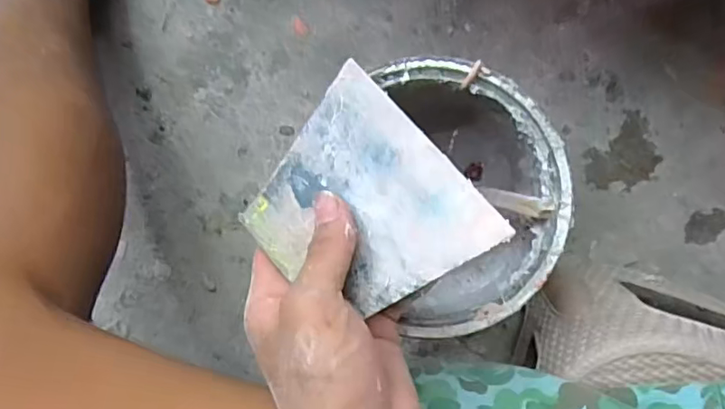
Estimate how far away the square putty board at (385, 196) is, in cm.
27.4
